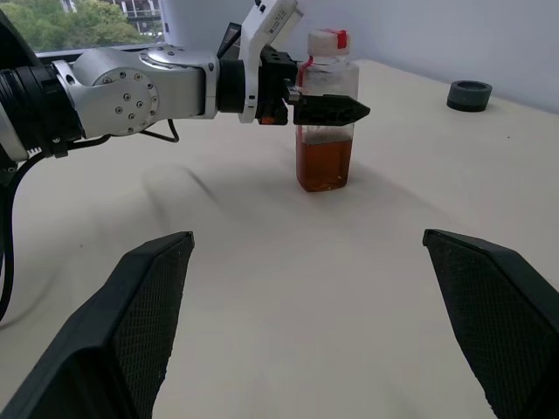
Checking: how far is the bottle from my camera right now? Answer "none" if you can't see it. Roughly 375 mm
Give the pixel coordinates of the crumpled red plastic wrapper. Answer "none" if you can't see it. none
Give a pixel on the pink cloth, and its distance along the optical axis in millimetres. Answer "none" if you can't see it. none
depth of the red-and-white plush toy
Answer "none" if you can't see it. none
